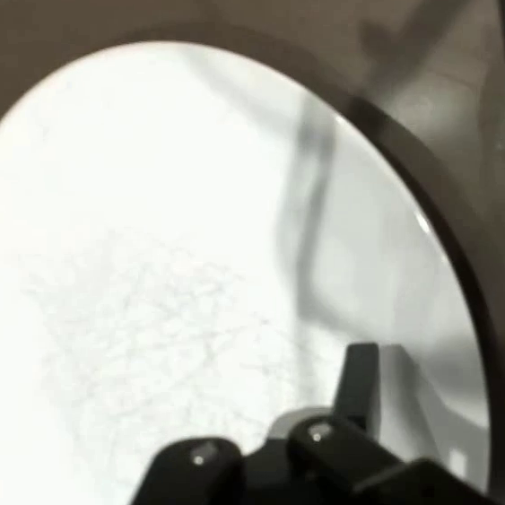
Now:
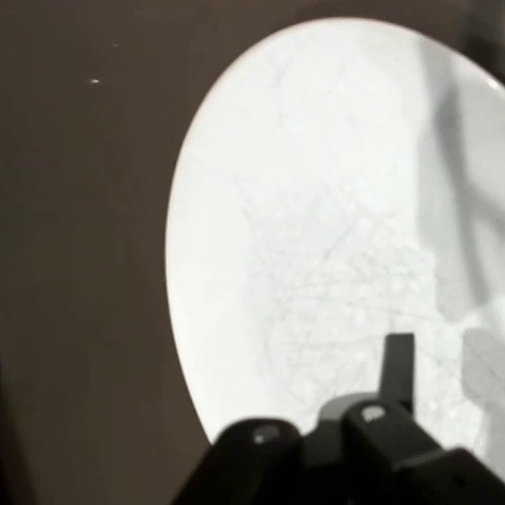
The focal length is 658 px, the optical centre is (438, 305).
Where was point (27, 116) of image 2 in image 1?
out of view
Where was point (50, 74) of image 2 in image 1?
out of view
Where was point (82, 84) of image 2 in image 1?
out of view
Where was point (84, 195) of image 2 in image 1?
out of view
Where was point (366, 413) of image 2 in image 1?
on the gripper
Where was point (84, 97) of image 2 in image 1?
out of view
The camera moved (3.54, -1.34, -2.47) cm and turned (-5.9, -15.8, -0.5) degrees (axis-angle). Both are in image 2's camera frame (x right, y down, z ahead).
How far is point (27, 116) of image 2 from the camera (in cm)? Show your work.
Same point in image 1: out of view, so can't triangulate
Depth ≈ 36.0 cm
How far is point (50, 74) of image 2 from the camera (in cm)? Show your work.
Same point in image 1: out of view, so can't triangulate
Depth ≈ 33.2 cm
